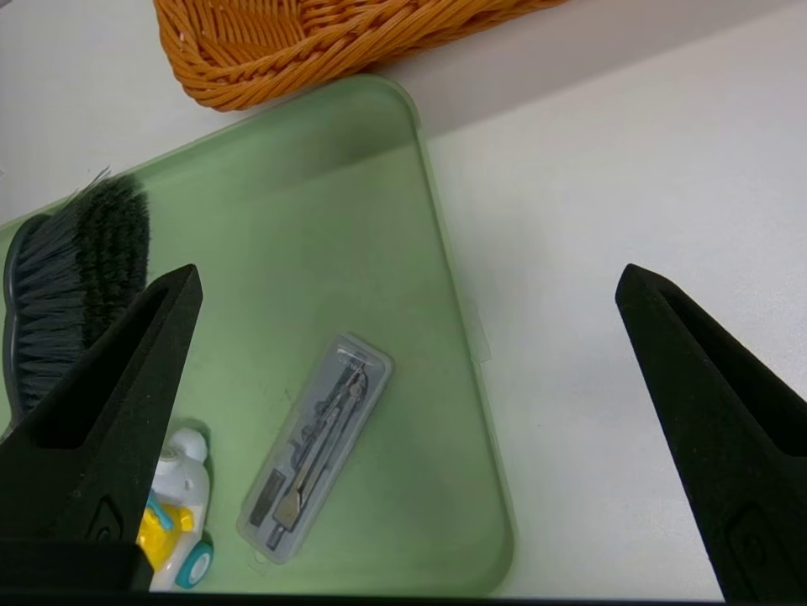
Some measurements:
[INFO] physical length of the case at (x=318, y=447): 5 inches
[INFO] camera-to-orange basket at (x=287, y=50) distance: 8 inches
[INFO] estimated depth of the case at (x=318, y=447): 11 inches
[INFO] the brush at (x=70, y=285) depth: 11 inches
